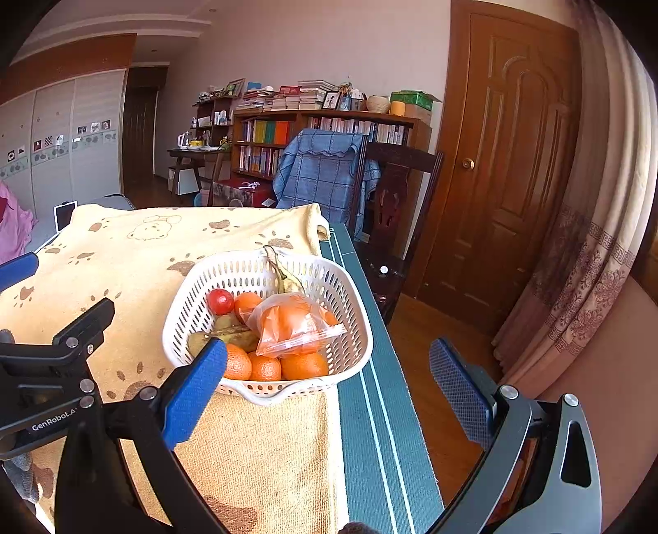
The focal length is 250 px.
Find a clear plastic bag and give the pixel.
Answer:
(294, 324)

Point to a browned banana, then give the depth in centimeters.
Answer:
(232,337), 21.8 centimeters

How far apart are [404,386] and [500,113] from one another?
1.473 m

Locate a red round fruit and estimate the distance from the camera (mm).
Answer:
(220, 300), 244 mm

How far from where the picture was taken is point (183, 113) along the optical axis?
2.963 metres

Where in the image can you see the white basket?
[351, 324]

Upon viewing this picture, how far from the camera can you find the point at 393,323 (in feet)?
4.566

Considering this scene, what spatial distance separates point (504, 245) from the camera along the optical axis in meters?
1.170

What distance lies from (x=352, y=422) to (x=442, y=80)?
163.9 centimetres

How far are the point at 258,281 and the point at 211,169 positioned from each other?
10.154ft

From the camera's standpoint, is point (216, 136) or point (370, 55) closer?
point (370, 55)

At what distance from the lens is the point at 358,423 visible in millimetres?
198

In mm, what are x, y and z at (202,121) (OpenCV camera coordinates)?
(-1497, -1799, 2421)

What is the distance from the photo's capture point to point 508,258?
1.173m

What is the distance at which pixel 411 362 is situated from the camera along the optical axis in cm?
114.7

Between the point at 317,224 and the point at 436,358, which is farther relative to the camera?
the point at 317,224

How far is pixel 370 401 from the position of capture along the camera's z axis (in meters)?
0.221

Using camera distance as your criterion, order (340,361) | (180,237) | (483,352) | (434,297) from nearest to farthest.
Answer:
(340,361) → (180,237) → (483,352) → (434,297)

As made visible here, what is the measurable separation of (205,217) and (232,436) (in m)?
0.451

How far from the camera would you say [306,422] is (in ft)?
0.620

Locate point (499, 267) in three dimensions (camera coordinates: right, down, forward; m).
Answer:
(1.003, -0.013, 1.223)

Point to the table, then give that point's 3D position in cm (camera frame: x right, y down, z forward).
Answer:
[382,431], at (5.1, 14.7, 19.1)
